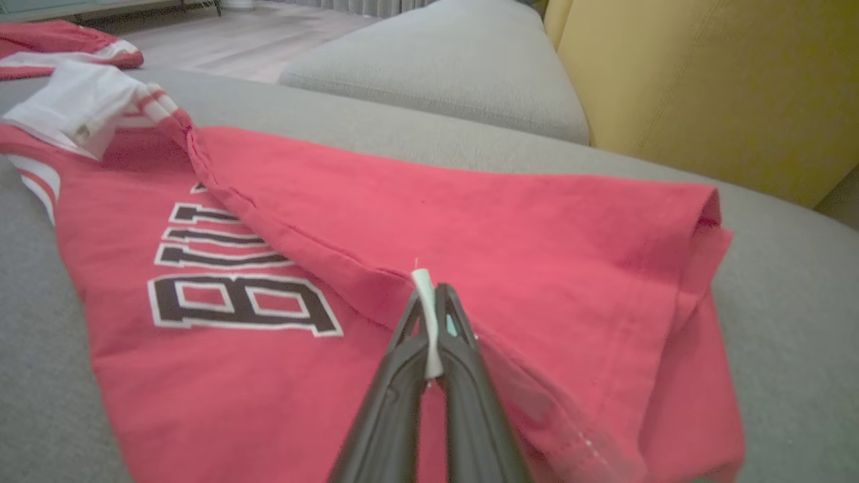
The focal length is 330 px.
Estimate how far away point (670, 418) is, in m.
0.115
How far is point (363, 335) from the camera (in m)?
0.131
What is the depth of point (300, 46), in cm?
200.3
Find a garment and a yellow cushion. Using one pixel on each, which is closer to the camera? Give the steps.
Garment: pixel (245, 237), depth ≈ 15.6 cm
Yellow cushion: pixel (714, 79), depth ≈ 38.4 cm
Compare the depths: 15.6 < 38.4
Closer: garment
